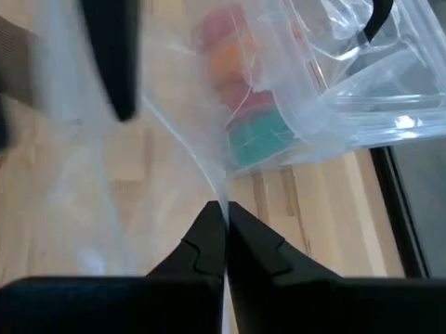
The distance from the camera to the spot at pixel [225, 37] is 30.3 cm.
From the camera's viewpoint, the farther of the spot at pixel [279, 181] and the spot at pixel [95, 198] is the spot at pixel [279, 181].
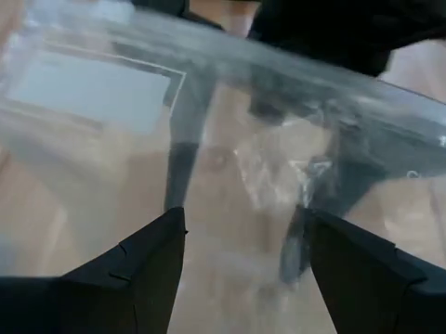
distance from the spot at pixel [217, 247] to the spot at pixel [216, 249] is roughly 0.2 cm
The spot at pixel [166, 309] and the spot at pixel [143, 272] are 2.6 cm apart.
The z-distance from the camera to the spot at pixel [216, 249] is 24.1 cm.
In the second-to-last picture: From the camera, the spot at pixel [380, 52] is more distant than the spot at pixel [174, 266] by 17.3 cm.
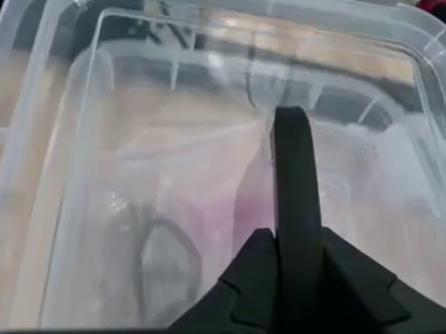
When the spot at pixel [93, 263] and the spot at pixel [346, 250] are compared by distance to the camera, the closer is the spot at pixel [346, 250].
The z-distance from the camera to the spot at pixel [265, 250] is 8.5 cm.
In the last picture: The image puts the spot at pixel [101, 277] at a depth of 26.9 cm.
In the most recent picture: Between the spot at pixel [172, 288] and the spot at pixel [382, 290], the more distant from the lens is the spot at pixel [172, 288].
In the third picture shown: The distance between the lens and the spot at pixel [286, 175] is 9.8 cm.
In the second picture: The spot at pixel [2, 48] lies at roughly 36.0 cm from the camera.
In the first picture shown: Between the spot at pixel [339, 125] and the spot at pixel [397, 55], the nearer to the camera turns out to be the spot at pixel [339, 125].
